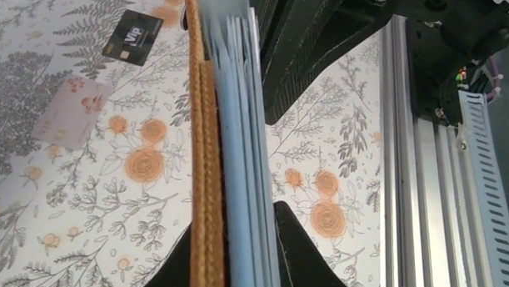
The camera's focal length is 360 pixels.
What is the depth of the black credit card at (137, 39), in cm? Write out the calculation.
Actual span ~ 5.3 cm
Edge pixels: (115, 29), (151, 46)
Span in the image = sqrt((151 - 115)**2 + (46 - 29)**2) = 40 px
Depth = focal length * actual span / span in the image = 360 * 5.3 / 40 = 47.7 cm
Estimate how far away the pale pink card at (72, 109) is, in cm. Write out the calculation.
Actual span ~ 8.2 cm
Edge pixels: (54, 143), (89, 79)
Span in the image = sqrt((89 - 54)**2 + (143 - 79)**2) = 73 px
Depth = focal length * actual span / span in the image = 360 * 8.2 / 73 = 40.4 cm
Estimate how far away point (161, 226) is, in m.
0.347
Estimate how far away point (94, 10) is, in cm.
47.7
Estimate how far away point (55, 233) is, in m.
0.325
